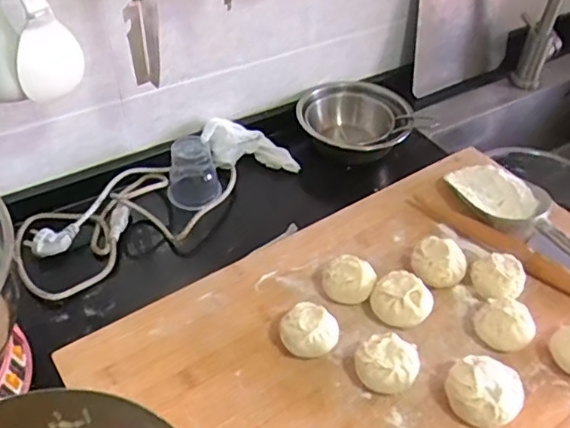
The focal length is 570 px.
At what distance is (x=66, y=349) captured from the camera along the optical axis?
23.68 inches

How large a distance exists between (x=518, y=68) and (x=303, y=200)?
46.2cm

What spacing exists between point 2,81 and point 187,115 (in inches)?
11.95

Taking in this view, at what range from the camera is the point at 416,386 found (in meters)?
0.588

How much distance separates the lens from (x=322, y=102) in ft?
2.850

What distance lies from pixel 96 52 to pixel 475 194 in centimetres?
50.4

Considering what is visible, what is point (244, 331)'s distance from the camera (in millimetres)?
631

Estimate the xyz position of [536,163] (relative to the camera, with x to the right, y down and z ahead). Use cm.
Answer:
(43.9, -8.7, 100.2)

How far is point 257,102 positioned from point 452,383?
0.492 meters

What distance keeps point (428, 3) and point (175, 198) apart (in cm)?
48.3

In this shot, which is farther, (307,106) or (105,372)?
(307,106)

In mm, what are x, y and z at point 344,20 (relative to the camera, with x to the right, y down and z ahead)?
(87, -283, 840)

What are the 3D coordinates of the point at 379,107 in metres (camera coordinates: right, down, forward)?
(0.143, -0.160, 0.862)

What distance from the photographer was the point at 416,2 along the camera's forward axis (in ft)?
2.869

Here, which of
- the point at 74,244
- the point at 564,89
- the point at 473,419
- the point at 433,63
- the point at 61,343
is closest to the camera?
the point at 473,419

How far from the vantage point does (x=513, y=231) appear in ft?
2.274

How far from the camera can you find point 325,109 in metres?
0.874

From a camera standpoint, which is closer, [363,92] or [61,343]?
[61,343]

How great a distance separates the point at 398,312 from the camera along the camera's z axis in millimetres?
616

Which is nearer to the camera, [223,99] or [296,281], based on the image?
[296,281]

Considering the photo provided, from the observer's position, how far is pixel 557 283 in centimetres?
67.4

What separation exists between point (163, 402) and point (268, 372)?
0.359ft

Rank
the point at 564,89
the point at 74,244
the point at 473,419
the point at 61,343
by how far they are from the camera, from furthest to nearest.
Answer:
the point at 564,89, the point at 74,244, the point at 61,343, the point at 473,419
